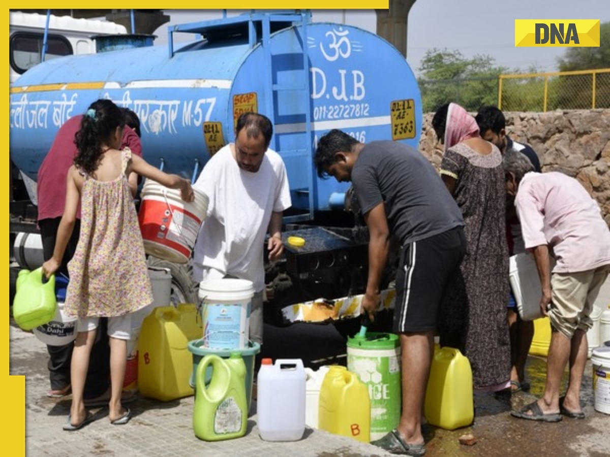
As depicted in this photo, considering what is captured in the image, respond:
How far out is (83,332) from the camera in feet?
17.3

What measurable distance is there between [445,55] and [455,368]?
35902 mm

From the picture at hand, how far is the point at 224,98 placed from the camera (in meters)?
6.51

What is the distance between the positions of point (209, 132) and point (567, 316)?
280cm

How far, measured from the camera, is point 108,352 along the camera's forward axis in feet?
18.8

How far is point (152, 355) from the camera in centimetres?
577

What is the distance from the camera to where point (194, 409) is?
16.6ft

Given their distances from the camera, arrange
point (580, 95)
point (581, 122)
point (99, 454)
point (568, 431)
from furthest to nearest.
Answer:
point (580, 95) > point (581, 122) > point (568, 431) > point (99, 454)

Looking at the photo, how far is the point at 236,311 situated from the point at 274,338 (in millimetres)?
3021

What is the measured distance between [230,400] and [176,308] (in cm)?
114

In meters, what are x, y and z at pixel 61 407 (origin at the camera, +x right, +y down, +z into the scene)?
(-1.51, 1.11, 5.71)

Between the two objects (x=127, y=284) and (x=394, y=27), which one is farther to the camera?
(x=394, y=27)

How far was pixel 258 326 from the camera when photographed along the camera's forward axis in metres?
5.95

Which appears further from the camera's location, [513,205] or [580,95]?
[580,95]

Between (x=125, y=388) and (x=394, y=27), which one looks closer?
(x=125, y=388)

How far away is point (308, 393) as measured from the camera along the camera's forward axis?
5.38 metres

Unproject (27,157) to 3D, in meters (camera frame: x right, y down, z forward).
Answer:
(-2.71, -0.70, 8.96)

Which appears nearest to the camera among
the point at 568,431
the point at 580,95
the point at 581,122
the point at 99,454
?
the point at 99,454

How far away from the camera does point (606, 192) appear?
51.0 feet

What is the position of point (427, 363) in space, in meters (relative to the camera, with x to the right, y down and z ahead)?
(0.71, 0.78, 5.32)

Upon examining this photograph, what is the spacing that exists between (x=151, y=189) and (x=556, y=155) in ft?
40.2

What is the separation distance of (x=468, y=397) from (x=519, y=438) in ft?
1.29

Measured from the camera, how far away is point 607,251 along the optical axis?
5.81 meters
